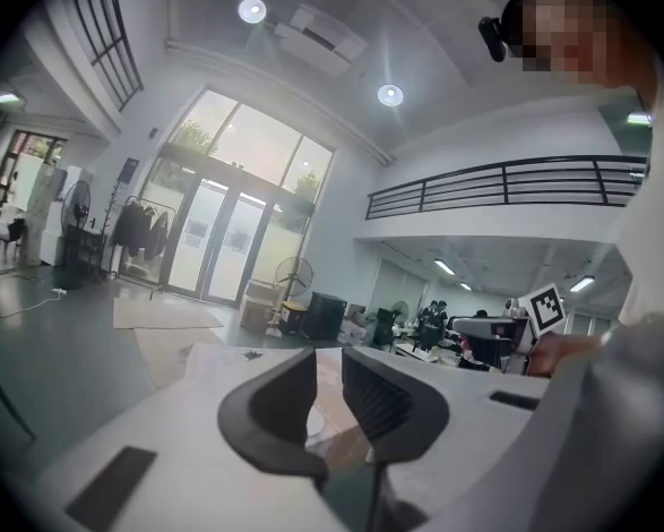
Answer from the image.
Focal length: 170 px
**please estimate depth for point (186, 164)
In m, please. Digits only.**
2.28

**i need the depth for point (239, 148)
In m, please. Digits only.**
2.81

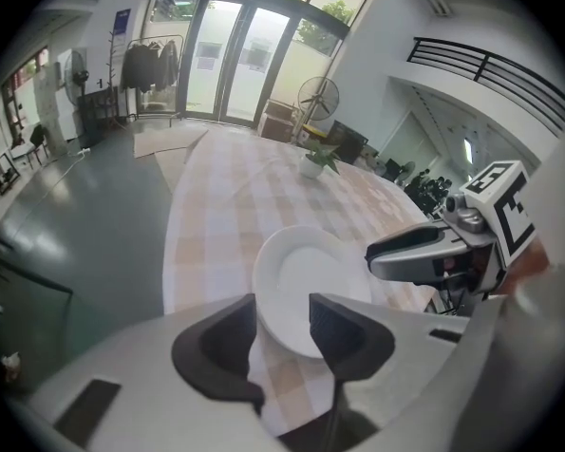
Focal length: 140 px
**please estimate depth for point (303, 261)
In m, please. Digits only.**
0.17

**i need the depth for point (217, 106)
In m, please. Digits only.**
2.11

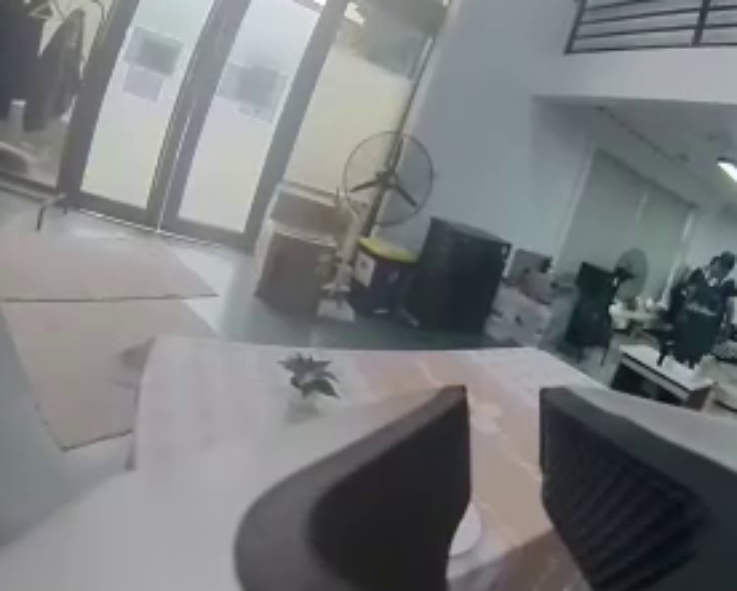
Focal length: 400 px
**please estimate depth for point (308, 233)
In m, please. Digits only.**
3.07

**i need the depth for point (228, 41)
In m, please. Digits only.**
2.86

